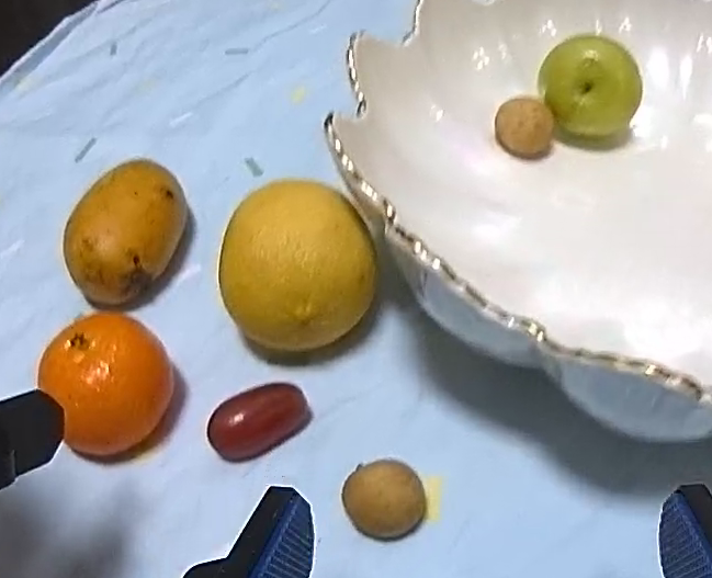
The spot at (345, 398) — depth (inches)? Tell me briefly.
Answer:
Looking through the camera, the spot at (345, 398) is about 8.7 in away.
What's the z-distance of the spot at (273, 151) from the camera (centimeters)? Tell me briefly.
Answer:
Seen from the camera, the spot at (273, 151) lies at a depth of 31.9 cm.
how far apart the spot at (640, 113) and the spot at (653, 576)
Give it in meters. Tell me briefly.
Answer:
The straight-line distance between the spot at (640, 113) and the spot at (653, 576) is 0.226 m.
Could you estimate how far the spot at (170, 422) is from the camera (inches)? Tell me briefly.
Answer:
The camera is separated from the spot at (170, 422) by 8.7 in.
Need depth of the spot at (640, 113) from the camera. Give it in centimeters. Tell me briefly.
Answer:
In camera coordinates, the spot at (640, 113) has a depth of 30.3 cm.
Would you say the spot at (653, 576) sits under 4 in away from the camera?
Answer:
No
